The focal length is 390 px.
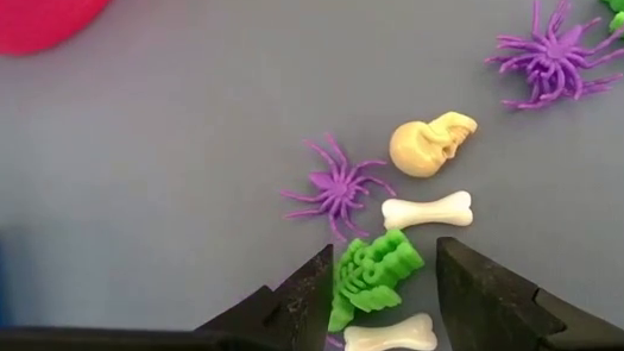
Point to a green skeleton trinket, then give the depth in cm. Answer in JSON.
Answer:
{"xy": [366, 284], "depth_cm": 10.3}

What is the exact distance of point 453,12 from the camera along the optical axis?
4.77 inches

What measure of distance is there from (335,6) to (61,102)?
11.5 cm

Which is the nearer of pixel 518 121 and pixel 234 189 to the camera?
pixel 518 121

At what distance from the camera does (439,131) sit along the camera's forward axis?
0.340 ft

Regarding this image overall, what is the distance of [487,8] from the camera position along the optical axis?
0.387 feet

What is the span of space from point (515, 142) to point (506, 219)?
0.89 inches

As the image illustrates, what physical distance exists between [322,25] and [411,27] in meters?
0.03

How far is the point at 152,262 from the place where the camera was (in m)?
0.13

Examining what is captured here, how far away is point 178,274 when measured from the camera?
0.422 ft

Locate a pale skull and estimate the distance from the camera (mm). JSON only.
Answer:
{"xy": [426, 143], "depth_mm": 105}

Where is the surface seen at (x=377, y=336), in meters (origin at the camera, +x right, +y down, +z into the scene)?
(0.018, 0.044, 0.103)

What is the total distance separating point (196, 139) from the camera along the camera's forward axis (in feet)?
0.45

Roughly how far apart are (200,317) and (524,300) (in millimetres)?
96

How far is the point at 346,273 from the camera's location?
0.11m

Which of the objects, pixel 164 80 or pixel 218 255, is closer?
pixel 218 255

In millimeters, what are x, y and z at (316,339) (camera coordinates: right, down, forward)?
(1, 33, 76)

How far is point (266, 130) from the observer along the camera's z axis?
0.430 feet

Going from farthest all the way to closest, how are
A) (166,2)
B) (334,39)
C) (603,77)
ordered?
(166,2), (334,39), (603,77)
